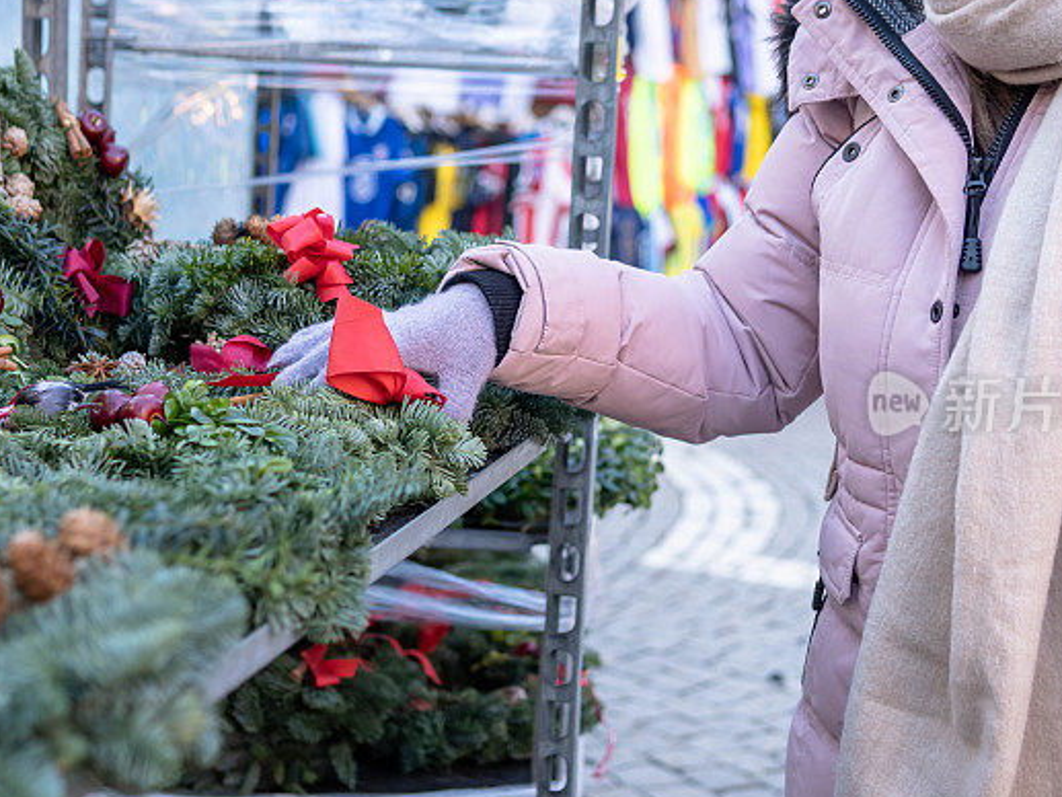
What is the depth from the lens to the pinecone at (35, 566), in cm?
91.0
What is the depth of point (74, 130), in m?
2.252
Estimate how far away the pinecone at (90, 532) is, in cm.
97.4
